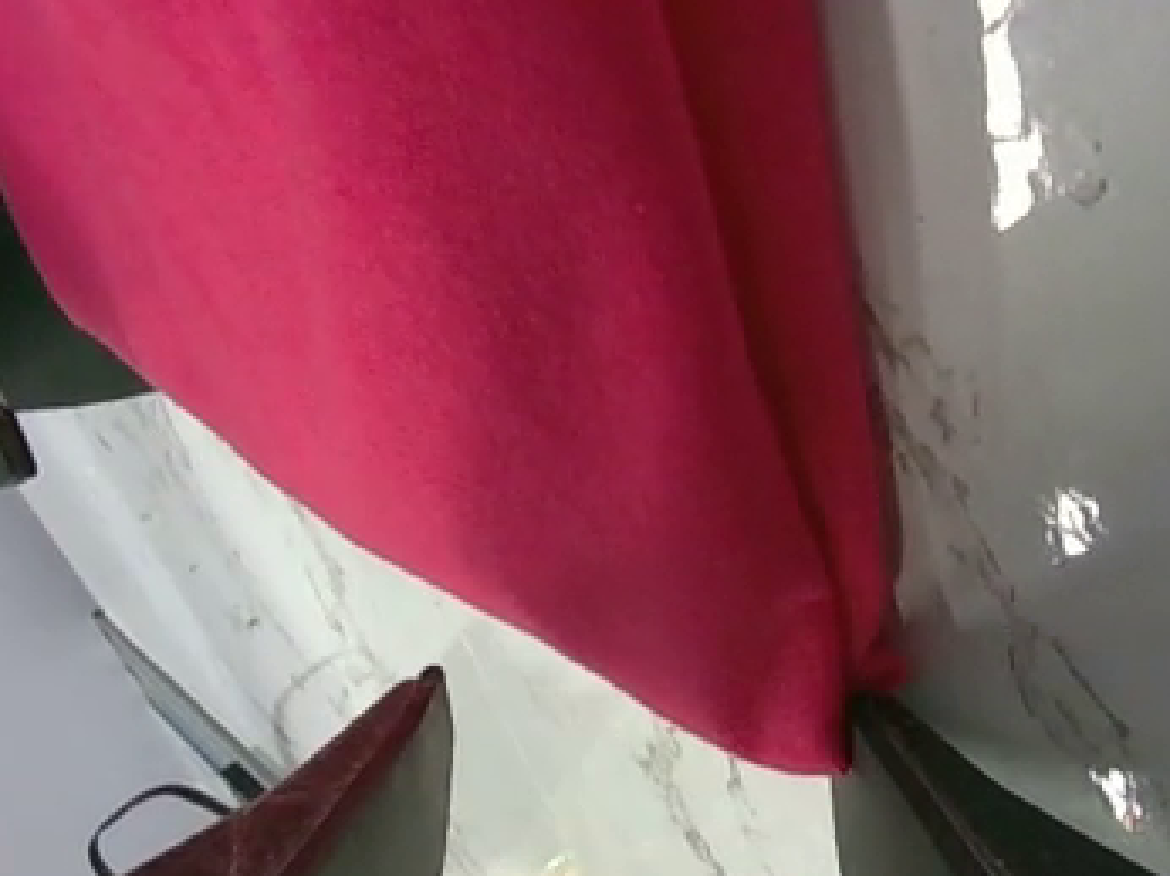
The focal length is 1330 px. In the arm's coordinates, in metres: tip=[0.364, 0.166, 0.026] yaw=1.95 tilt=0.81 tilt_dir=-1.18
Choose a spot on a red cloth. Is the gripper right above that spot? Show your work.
Red cloth: at (380, 38)
Spot straight below the gripper: (640, 708)
Offset right in the image: about -0.020 m
Offset up in the image: about 0.076 m
Image right, in the arm's axes = (cos(yaw), sin(yaw)) = (cos(1.95), sin(1.95)) = (-0.370, 0.929)
Image up, in the arm's axes = (-sin(yaw), cos(yaw)) = (-0.929, -0.370)
Move = offset right * image right + offset up * image up = -0.020 * (-0.370, 0.929) + 0.076 * (-0.929, -0.370) = (-0.063, -0.047) m
New position = tip + move = (0.364, 0.166) + (-0.063, -0.047) = (0.301, 0.119) m
Distance to move = sqrt((-0.063)^2 + (-0.047)^2) = 0.079 m
Lined up (within 0.02 m)? 0.079 >= 0.02, so no
